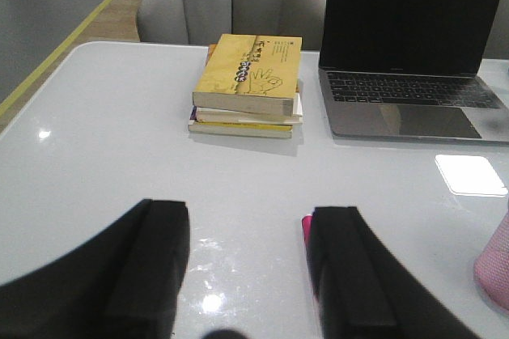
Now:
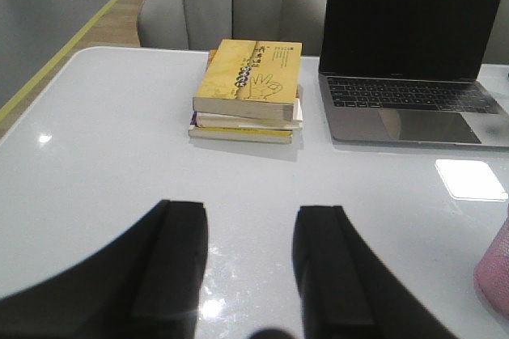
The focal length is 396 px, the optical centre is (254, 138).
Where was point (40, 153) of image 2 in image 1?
[40, 148]
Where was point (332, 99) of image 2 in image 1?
[332, 94]
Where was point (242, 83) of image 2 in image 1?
[242, 78]
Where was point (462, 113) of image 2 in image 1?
[462, 108]
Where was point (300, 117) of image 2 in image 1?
[300, 112]
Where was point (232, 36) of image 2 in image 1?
[232, 31]
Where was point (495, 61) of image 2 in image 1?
[496, 55]
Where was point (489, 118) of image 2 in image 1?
[489, 113]
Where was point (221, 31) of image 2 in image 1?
[220, 26]
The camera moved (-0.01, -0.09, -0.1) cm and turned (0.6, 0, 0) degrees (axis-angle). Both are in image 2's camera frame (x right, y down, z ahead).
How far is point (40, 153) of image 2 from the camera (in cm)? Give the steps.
In image 1: (40, 148)
Lens distortion: small
With the camera's turn undone = (40, 148) rotated by (-0.6, 0, 0) degrees = (40, 152)
Shift in y = 152 - 153 = -1 px, too small to triangulate
Depth ≈ 54.6 cm
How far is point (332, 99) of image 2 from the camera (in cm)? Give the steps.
In image 1: (332, 94)
Lens distortion: small
With the camera's turn undone = (332, 94) rotated by (-0.6, 0, 0) degrees = (332, 98)
Shift in y = 98 - 99 = -1 px, too small to triangulate
Depth ≈ 67.7 cm
